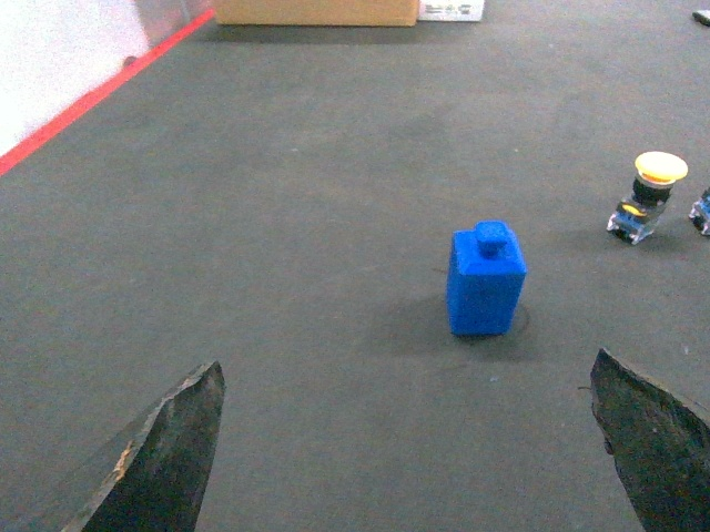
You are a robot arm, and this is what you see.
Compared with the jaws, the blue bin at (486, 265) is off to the right.
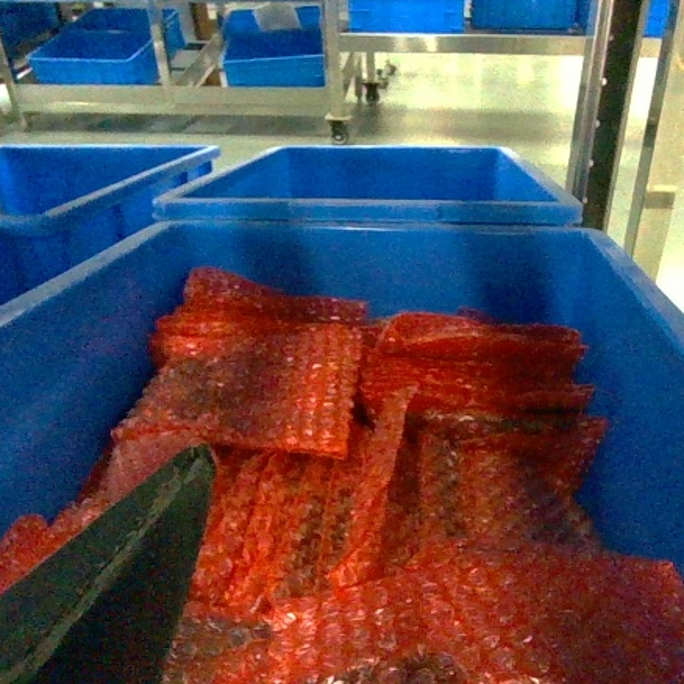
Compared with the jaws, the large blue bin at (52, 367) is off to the left.
